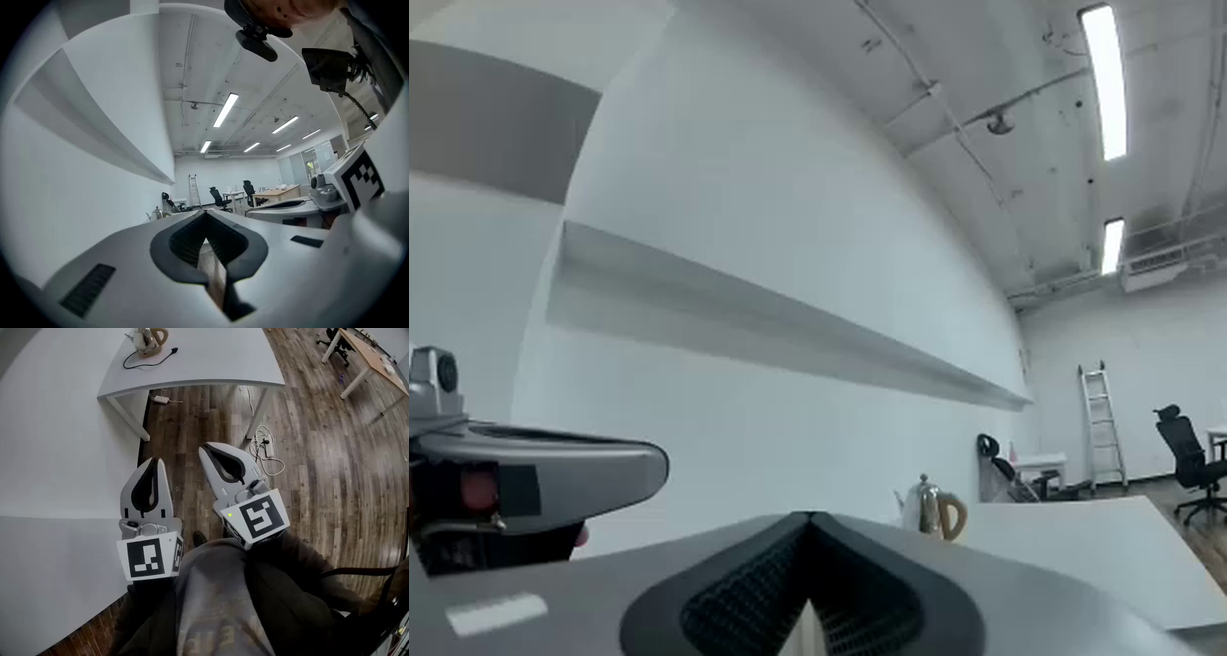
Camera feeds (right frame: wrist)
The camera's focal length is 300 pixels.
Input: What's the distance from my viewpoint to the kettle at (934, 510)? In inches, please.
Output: roughly 29 inches
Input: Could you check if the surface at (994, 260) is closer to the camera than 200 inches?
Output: yes
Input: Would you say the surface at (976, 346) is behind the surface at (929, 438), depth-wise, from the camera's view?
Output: yes
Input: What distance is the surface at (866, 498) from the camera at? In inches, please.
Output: roughly 40 inches
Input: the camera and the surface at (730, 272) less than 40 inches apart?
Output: yes
